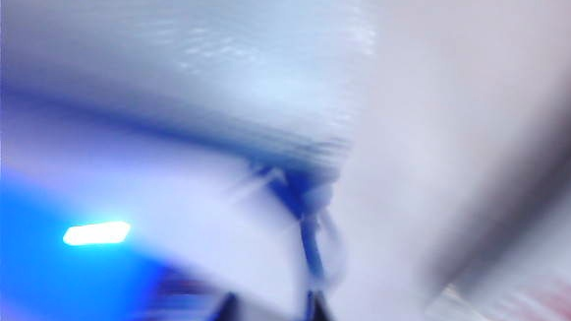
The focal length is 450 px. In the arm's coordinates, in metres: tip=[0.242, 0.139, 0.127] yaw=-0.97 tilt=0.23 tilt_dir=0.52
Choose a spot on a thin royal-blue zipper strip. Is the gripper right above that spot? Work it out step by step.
Thin royal-blue zipper strip: at (146, 126)
Spot straight below the gripper: (299, 138)
Offset right in the picture ≈ -0.063 m
Offset up in the picture ≈ 0.005 m
Picture right, in the arm's axes = (cos(yaw), sin(yaw)) = (cos(-0.97), sin(-0.97)) = (0.565, -0.825)
Picture up, in the arm's axes = (-sin(yaw), cos(yaw)) = (0.825, 0.565)
Move = offset right × picture right + offset up × picture up = -0.063 × (0.565, -0.825) + 0.005 × (0.825, 0.565) = (-0.031, 0.055) m
New position = tip + move = (0.242, 0.139) + (-0.031, 0.055) = (0.211, 0.194) m
Length of the move = √((-0.031)² + 0.055²) = 0.063 m
Lined up (within 0.02 m)? 0.063 ≥ 0.02, so no
